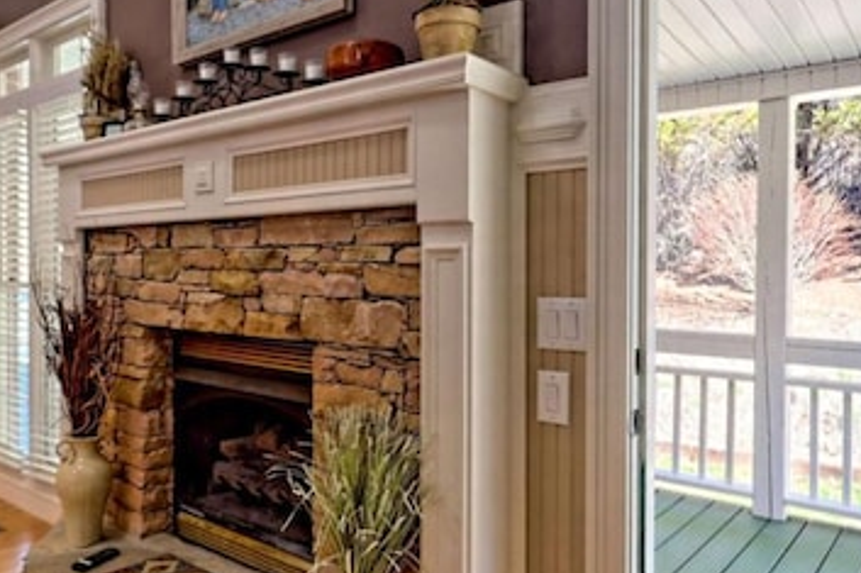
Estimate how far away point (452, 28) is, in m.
1.838
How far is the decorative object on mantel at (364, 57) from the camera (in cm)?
202.1
